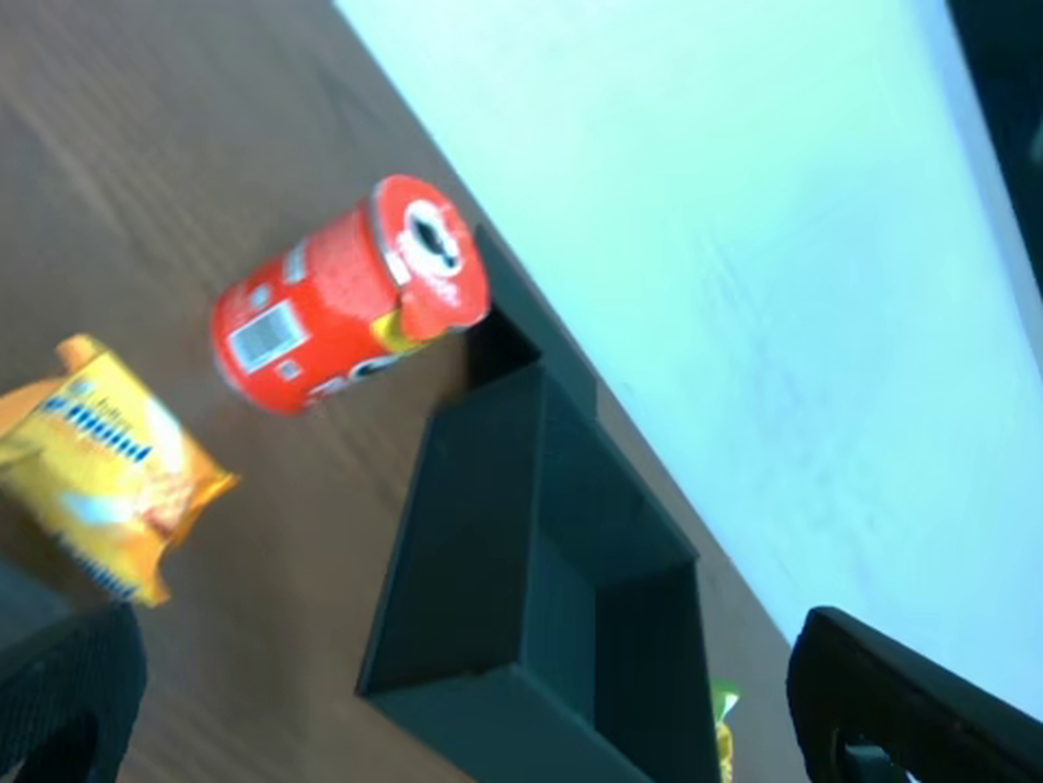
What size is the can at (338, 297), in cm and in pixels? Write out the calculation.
True span ≈ 12.0 cm
Endpoints: (217, 359), (471, 230)
Span in the image = √((471 - 217)² + (359 - 230)²) = 285 px
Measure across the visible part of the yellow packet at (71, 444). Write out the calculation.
True span ≈ 6.8 cm
Endpoints: (1, 398), (191, 524)
Span in the image = √((191 - 1)² + (524 - 398)²) = 228 px
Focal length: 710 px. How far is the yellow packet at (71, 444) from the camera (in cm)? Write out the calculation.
Distance from the camera = focal length × true span / span in the image = 710 × 6.8 / 228 = 21.2 cm
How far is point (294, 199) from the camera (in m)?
0.39
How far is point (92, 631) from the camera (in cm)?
8.6
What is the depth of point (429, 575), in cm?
31.2
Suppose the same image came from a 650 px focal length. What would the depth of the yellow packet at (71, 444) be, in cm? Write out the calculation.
Distance from the camera = focal length × true span / span in the image = 650 × 6.8 / 228 = 19.4 cm
